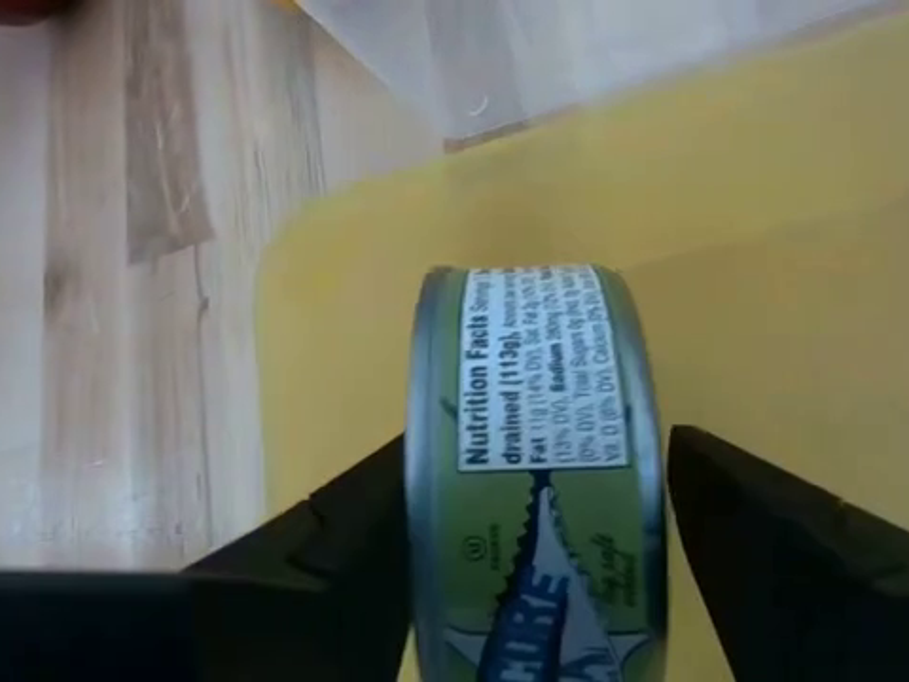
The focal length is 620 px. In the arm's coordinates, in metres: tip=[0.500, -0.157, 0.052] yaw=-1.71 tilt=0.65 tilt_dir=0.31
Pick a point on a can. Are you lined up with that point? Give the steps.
Can: pixel (534, 451)
Going straight down, the gripper lands at: (555, 448)
Error right in the picture: about 0.004 m
Error up in the picture: about -0.002 m
Picture right, in the arm's axes = (cos(yaw), sin(yaw)) = (cos(-1.71), sin(-1.71)) = (-0.139, -0.990)
Picture up, in the arm's axes = (-sin(yaw), cos(yaw)) = (0.990, -0.139)
Move = error right * picture right + error up * picture up = 0.004 * (-0.139, -0.990) + (-0.002) * (0.990, -0.139) = (-0.003, -0.004) m
New position = tip + move = (0.500, -0.157) + (-0.003, -0.004) = (0.497, -0.161) m
Length of the move = sqrt((-0.003)^2 + (-0.004)^2) = 0.005 m
Lined up (within 0.02 m)? 0.005 < 0.02, so yes
